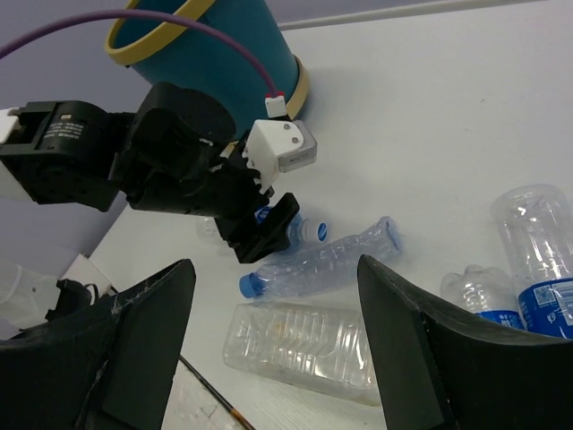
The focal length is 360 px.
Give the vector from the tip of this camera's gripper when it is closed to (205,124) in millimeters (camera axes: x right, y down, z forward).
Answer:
(-58, -91, 121)

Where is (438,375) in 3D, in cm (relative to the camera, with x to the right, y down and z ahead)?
(3.0, 3.1, 7.0)

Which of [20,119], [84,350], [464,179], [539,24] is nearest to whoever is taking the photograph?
[84,350]

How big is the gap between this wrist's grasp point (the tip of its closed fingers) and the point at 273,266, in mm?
335

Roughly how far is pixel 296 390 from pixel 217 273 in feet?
0.73

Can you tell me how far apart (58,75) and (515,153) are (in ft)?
2.61

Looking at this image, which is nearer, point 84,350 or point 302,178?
point 84,350

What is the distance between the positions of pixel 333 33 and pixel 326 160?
33.7cm

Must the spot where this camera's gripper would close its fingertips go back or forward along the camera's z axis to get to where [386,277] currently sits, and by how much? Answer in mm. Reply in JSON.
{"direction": "back", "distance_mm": 36}

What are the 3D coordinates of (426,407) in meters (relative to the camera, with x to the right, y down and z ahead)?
(0.030, 0.041, 0.076)

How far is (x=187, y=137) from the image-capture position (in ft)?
0.88

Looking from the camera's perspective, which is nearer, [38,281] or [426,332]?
[426,332]

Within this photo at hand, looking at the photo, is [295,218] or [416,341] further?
[295,218]

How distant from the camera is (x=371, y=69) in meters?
0.61

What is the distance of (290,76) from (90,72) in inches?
17.58

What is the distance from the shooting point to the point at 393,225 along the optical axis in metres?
0.41

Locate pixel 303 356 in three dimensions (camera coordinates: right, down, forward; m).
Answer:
(0.014, 0.134, 0.340)

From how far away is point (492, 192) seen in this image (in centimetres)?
39.8

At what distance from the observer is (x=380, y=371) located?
4.48 inches

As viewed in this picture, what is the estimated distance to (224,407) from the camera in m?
0.44

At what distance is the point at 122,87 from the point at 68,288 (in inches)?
18.38

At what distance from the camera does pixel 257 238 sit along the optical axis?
0.38m

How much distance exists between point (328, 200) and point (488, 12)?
383 mm

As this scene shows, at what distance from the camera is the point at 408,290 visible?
101 millimetres

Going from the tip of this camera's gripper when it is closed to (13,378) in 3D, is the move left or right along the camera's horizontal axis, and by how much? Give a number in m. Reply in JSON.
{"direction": "left", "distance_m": 0.036}

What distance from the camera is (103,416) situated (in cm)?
7.7

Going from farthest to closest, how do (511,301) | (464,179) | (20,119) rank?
(464,179) → (511,301) → (20,119)
